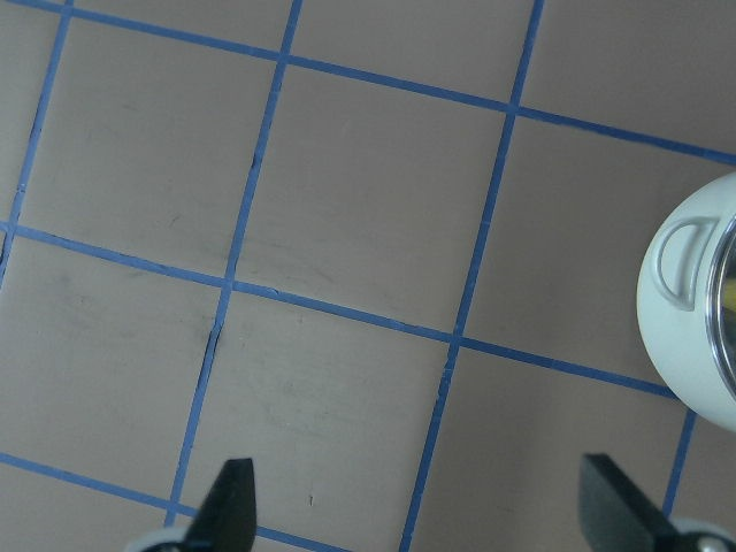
Measured left/right from the fingertips, the lid seen at (714, 311) sits 24 centimeters to the right.
Along the tool axis, the lid seen at (714, 311) sits beyond the tool tip by 24 centimeters.
